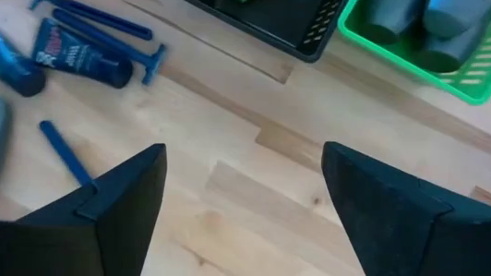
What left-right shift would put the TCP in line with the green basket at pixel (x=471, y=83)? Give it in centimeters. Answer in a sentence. The left/right gap between the gripper fingers and the green basket at pixel (x=471, y=83) measures 16.8 centimeters to the right.
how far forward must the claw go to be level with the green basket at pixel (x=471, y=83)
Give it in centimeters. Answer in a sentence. The green basket at pixel (x=471, y=83) lies ahead of the gripper tips, along the gripper axis, by 11.2 centimeters.
